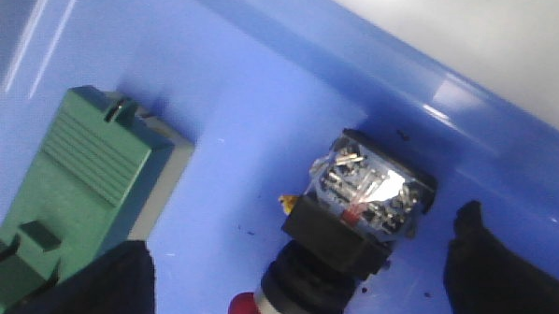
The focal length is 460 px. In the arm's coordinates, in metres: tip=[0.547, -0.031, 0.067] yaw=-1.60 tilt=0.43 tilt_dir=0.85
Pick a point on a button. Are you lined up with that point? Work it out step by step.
Button: pixel (327, 261)
Spot straight below the gripper: (319, 271)
Error right in the image ≈ 0.003 m
Error up in the image ≈ 0.003 m
Image right, in the arm's axes = (cos(yaw), sin(yaw)) = (cos(-1.60), sin(-1.60)) = (-0.029, -1.000)
Image up, in the arm's axes = (-sin(yaw), cos(yaw)) = (1.000, -0.029)
Move = error right * image right + error up * image up = 0.003 * (-0.029, -1.000) + 0.003 * (1.000, -0.029) = (0.003, -0.003) m
New position = tip + move = (0.547, -0.031) + (0.003, -0.003) = (0.550, -0.034) m
Length of the move = sqrt(0.003^2 + (-0.003)^2) = 0.004 m
Lined up (within 0.02 m)? 0.004 < 0.02, so yes
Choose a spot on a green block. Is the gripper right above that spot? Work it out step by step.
Green block: pixel (89, 183)
Spot straight below the gripper: (319, 271)
Error right in the image ≈ -0.079 m
Error up in the image ≈ 0.020 m
Image right, in the arm's axes = (cos(yaw), sin(yaw)) = (cos(-1.60), sin(-1.60)) = (-0.029, -1.000)
Image up, in the arm's axes = (-sin(yaw), cos(yaw)) = (1.000, -0.029)
Move = error right * image right + error up * image up = -0.079 * (-0.029, -1.000) + 0.020 * (1.000, -0.029) = (0.022, 0.078) m
New position = tip + move = (0.547, -0.031) + (0.022, 0.078) = (0.569, 0.047) m
Length of the move = sqrt(0.022^2 + 0.078^2) = 0.081 m
Lined up (within 0.02 m)? 0.081 >= 0.02, so no
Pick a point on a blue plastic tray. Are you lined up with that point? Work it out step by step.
Blue plastic tray: pixel (235, 80)
Spot straight below the gripper: (319, 271)
Error right in the image ≈ -0.042 m
Error up in the image ≈ 0.057 m
Image right, in the arm's axes = (cos(yaw), sin(yaw)) = (cos(-1.60), sin(-1.60)) = (-0.029, -1.000)
Image up, in the arm's axes = (-sin(yaw), cos(yaw)) = (1.000, -0.029)
Move = error right * image right + error up * image up = -0.042 * (-0.029, -1.000) + 0.057 * (1.000, -0.029) = (0.058, 0.040) m
New position = tip + move = (0.547, -0.031) + (0.058, 0.040) = (0.605, 0.009) m
Length of the move = sqrt(0.058^2 + 0.040^2) = 0.070 m
Lined up (within 0.02 m)? 0.070 >= 0.02, so no
